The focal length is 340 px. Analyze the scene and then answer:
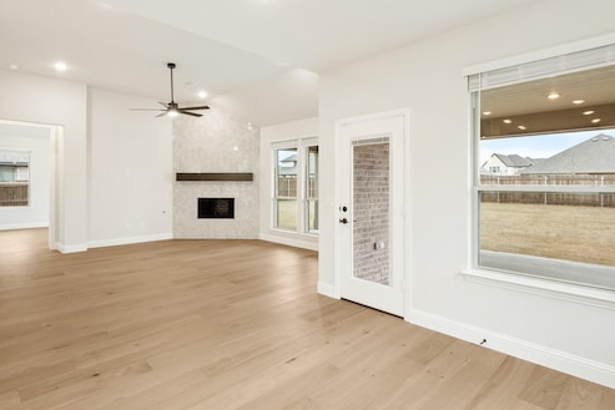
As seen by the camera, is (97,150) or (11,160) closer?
(97,150)

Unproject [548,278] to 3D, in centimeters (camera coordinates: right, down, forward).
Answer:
(187, 56, 277)

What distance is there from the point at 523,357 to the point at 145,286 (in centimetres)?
418

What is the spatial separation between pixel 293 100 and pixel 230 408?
521cm

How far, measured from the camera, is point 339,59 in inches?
145

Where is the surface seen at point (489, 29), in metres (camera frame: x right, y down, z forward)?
(1.52, -1.48, 2.81)

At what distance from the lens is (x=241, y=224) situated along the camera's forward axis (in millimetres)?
8194

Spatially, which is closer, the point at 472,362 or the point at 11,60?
the point at 472,362

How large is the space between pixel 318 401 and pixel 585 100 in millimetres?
2857

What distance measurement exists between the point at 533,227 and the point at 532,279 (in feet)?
1.38

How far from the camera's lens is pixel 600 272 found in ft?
8.48

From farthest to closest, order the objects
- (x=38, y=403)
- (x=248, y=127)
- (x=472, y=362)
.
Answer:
1. (x=248, y=127)
2. (x=472, y=362)
3. (x=38, y=403)

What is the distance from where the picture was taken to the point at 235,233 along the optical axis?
322 inches

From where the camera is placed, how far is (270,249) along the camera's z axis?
7.00 m

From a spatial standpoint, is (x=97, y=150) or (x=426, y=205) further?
(x=97, y=150)

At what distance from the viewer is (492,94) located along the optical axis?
9.61ft

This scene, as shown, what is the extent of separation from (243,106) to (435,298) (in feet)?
18.3

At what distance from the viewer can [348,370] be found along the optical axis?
2.60 m

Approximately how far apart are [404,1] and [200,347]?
323cm

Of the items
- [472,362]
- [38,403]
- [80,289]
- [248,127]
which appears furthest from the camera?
[248,127]

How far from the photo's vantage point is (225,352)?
282cm

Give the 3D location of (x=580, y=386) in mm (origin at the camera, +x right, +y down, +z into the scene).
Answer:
(1856, 1232, 2483)

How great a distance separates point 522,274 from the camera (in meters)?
2.88
